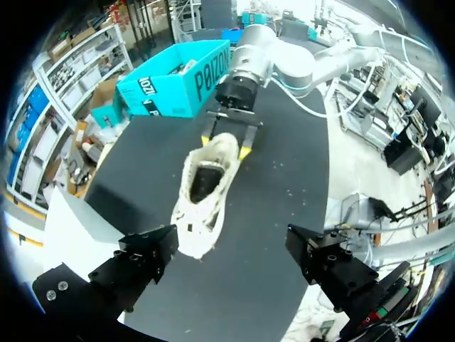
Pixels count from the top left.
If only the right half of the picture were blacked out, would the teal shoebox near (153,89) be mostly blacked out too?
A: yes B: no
B
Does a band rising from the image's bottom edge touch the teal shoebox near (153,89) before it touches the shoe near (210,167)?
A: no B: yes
A
